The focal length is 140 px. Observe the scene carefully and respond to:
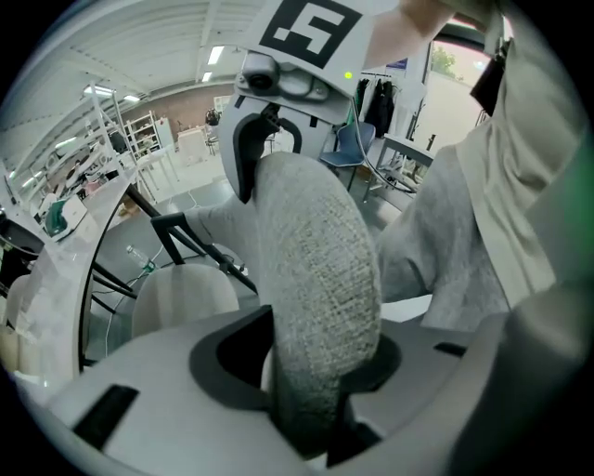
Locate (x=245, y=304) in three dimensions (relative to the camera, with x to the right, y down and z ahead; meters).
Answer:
(-0.309, 0.414, 0.795)

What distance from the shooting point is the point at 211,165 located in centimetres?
288.6

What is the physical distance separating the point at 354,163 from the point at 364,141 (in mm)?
237

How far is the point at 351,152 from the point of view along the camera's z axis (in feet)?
4.393

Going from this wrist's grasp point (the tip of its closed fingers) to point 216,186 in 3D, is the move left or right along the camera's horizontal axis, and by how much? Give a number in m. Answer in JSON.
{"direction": "left", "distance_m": 1.024}

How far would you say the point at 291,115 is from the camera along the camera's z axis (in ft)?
0.342

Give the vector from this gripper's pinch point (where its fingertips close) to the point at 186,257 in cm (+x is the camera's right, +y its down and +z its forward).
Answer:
(-85.5, 9.4, 81.0)

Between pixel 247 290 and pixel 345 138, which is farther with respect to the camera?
pixel 345 138

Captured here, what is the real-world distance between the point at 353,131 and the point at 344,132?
9.6cm

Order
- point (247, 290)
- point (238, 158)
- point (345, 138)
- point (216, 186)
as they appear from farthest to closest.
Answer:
point (216, 186)
point (345, 138)
point (247, 290)
point (238, 158)

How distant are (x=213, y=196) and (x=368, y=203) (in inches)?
70.99

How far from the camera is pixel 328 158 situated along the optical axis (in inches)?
49.56

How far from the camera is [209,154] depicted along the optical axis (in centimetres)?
339.5

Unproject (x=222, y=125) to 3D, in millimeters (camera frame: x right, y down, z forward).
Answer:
(-73, -113, 108)

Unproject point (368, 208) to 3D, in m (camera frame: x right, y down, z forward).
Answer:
(0.811, -0.327, 1.436)

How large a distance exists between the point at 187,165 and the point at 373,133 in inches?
163.36

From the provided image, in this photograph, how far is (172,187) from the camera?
2229 millimetres

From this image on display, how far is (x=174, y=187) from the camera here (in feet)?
7.307

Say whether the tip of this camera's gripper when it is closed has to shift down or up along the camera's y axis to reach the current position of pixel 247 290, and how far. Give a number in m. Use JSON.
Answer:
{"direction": "down", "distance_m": 0.286}

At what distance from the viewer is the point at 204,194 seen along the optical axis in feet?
4.873

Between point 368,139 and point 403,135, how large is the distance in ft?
2.673

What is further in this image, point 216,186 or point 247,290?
point 216,186

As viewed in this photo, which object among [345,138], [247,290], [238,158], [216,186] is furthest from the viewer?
[216,186]

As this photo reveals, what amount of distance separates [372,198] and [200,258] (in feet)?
6.241

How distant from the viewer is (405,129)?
123.3 cm

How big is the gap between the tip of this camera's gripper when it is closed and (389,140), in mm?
1553
